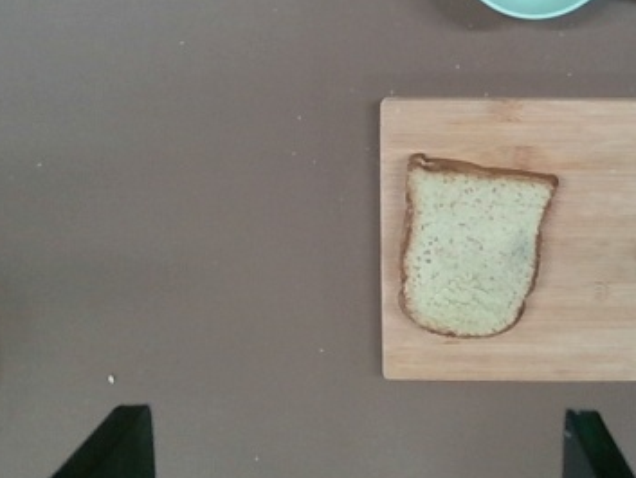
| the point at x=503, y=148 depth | 0.524 metres |
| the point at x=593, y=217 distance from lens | 0.531 metres |
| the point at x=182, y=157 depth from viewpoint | 0.576 metres |
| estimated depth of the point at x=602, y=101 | 0.501 metres |
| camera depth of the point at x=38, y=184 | 0.601 metres |
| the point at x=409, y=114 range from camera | 0.527 metres |
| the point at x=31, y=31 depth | 0.561 metres |
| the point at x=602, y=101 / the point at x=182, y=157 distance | 0.334 metres |
